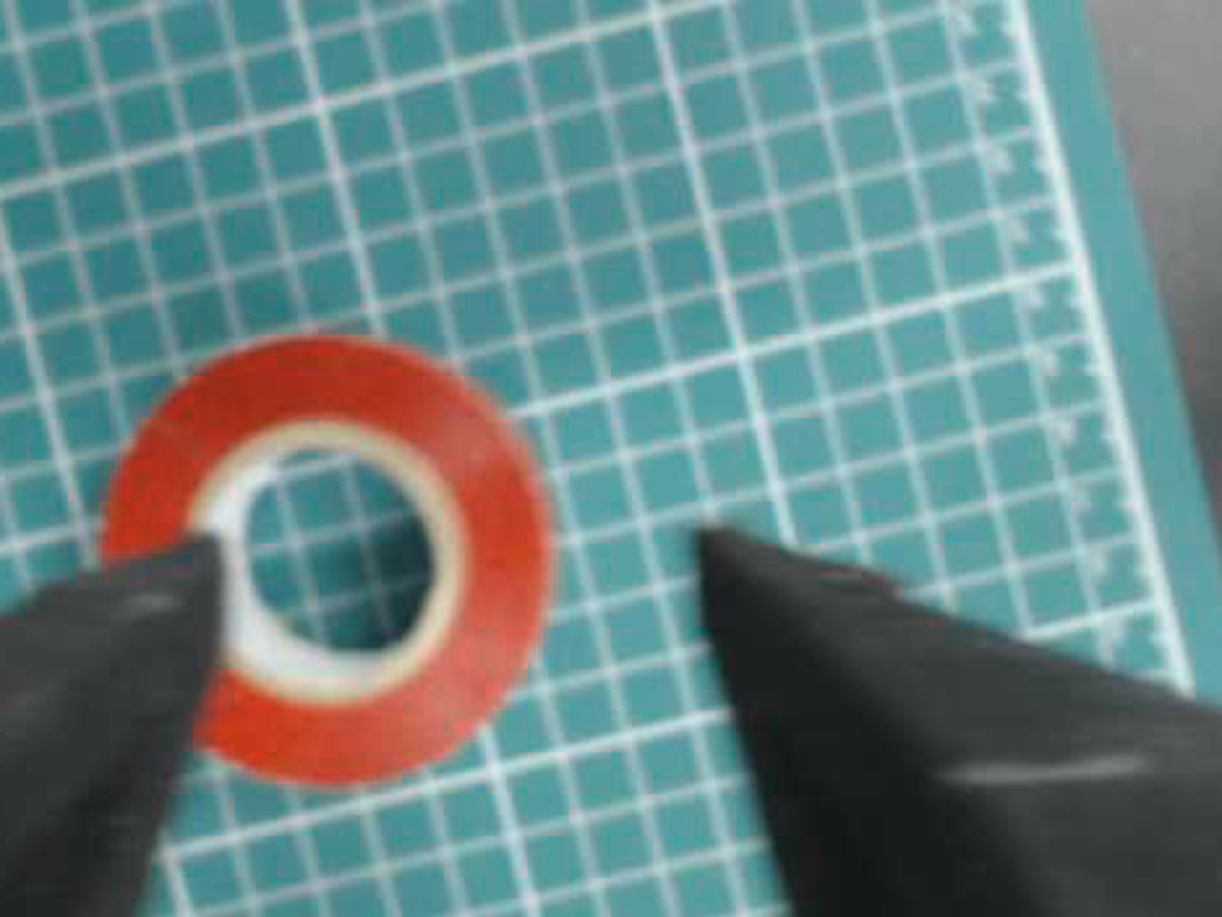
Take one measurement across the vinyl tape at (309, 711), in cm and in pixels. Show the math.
Physical span ≈ 6.1 cm
Opposite edges: (236, 353), (449, 752)
Span in pixels = √((449 − 236)² + (752 − 353)²) = 452 px
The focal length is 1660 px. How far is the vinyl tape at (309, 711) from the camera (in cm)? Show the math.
Distance from the camera = focal length × physical span / span in pixels = 1660 × 6.1 / 452 = 22.4 cm
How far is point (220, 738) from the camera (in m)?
0.225
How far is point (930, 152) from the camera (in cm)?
23.3
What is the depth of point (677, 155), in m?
0.234
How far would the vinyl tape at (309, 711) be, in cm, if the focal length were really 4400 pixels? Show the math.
Distance from the camera = focal length × physical span / span in pixels = 4400 × 6.1 / 452 = 59.4 cm
